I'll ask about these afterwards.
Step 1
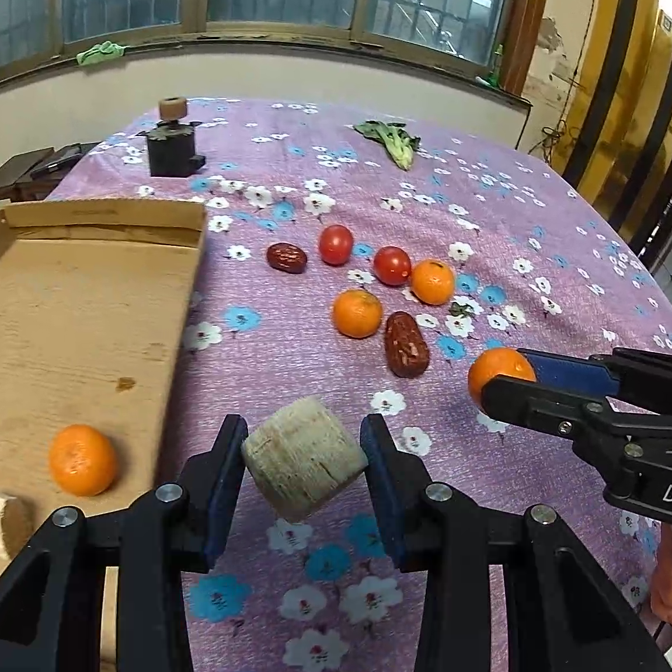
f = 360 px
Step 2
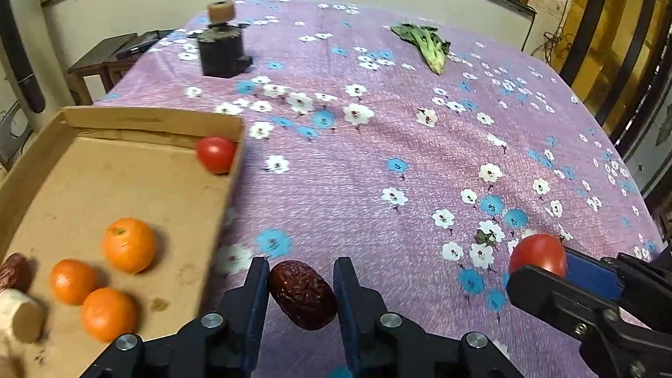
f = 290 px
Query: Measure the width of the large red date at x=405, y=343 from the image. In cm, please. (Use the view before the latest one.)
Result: 2.5 cm
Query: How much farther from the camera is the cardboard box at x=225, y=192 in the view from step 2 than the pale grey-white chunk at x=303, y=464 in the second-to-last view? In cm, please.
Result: 7.8 cm
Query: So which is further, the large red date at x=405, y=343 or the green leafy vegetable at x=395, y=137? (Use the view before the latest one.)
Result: The green leafy vegetable
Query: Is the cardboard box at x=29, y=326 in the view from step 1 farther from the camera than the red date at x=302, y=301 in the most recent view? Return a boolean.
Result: True
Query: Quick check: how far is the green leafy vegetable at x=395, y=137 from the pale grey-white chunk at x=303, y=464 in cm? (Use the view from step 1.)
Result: 53.6 cm
